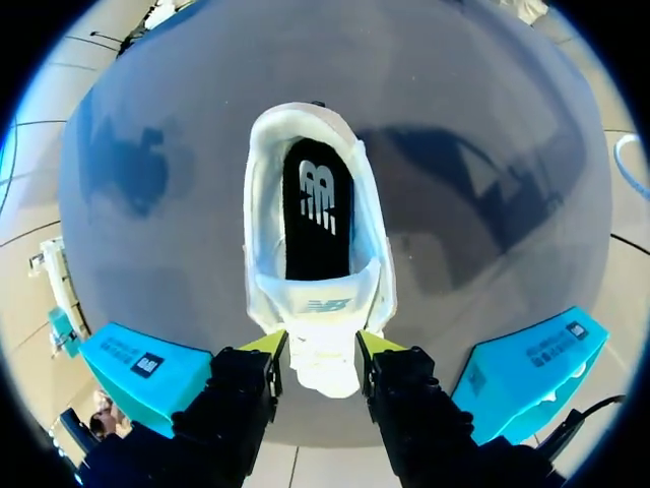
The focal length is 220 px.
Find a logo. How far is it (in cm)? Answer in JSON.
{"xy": [317, 180], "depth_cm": 16.2}
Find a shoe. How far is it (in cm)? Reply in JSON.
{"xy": [317, 248], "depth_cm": 17.8}
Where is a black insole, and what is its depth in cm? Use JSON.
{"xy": [317, 207], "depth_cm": 16.9}
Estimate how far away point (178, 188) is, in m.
0.216
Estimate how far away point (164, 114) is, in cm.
18.9
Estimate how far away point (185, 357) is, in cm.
26.1
